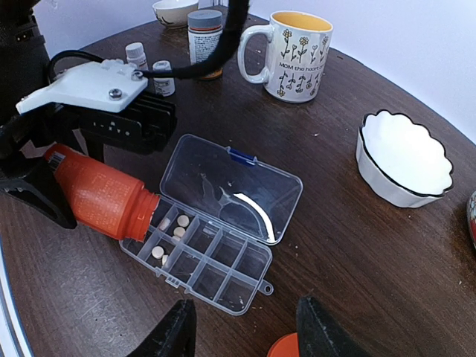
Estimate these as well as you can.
Question: If this image were rotated 180 degrees, on which side of the orange bottle at pixel (109, 201) would the flowered mug at pixel (298, 36) be, left or right?
(a) right (b) left
Answer: (b) left

Question: Would a robot be mistaken if it reported that the flowered mug at pixel (298, 36) appears right of the orange bottle at pixel (109, 201) in the camera image?
(a) no (b) yes
Answer: (a) no

Question: To lose sight of the white scalloped bowl at pixel (404, 163) as quickly as possible by panning, which way should the camera go, left or right?
(a) right (b) left
Answer: (b) left

Question: Using the usual image convention with the origin at the top-left corner, which has a greater row index: the flowered mug at pixel (298, 36) or the orange cap at pixel (286, 346)?
(a) the orange cap (b) the flowered mug
Answer: (a) the orange cap

Question: Assuming the orange bottle at pixel (109, 201) and the flowered mug at pixel (298, 36) were identical in real size, which would cover fewer pixels, the flowered mug at pixel (298, 36) or the orange bottle at pixel (109, 201)?
(a) the flowered mug (b) the orange bottle
Answer: (a) the flowered mug

